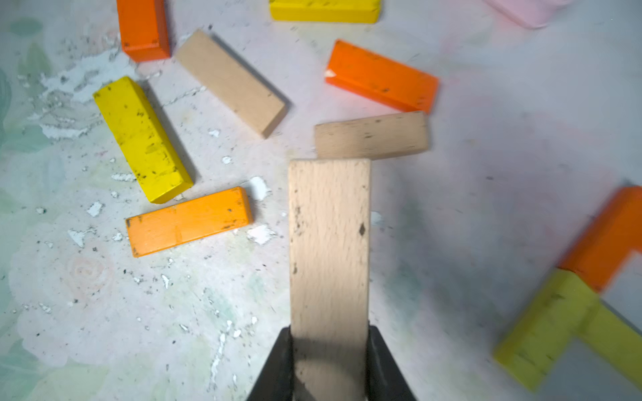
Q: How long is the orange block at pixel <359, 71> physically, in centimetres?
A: approximately 8.9 cm
